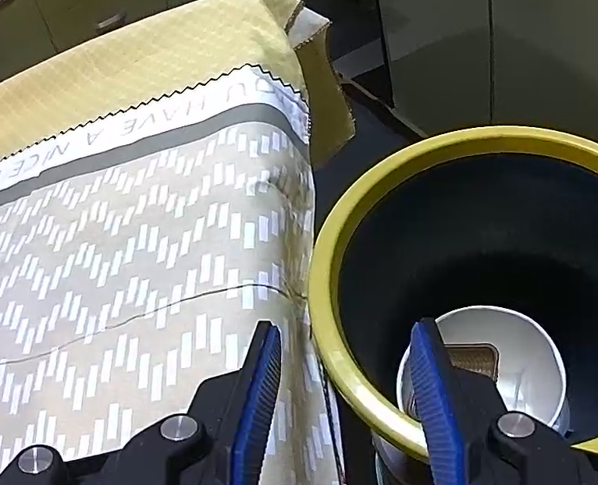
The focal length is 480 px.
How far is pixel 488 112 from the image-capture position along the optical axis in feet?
2.976

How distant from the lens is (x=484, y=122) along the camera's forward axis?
93.7cm

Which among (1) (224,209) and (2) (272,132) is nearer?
(1) (224,209)

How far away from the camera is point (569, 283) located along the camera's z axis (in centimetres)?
32.5

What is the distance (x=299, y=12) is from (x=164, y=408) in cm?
40.6

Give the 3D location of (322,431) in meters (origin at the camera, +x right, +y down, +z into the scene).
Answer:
(0.009, 0.084, 0.201)

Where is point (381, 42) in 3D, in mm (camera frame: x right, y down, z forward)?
(212, -527, 1180)

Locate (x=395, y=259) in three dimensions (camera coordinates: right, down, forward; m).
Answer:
(0.067, 0.012, 0.331)

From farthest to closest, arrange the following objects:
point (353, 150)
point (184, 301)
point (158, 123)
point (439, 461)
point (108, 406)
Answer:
point (353, 150)
point (158, 123)
point (184, 301)
point (108, 406)
point (439, 461)

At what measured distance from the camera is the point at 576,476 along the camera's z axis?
5.9 centimetres

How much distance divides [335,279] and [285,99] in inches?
5.88

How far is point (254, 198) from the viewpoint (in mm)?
250

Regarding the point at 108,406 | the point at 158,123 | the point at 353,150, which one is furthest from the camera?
the point at 353,150

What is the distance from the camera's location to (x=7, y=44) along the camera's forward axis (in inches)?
57.25

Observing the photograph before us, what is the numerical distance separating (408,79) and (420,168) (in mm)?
930

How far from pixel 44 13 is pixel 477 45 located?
4.957ft

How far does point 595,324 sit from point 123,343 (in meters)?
0.313

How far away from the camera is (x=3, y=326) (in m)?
0.235

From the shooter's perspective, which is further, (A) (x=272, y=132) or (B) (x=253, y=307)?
(A) (x=272, y=132)

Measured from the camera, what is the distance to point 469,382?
9.1 centimetres

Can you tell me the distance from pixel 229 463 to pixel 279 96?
0.970ft

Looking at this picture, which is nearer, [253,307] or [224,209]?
[253,307]

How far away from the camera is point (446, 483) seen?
7.1cm
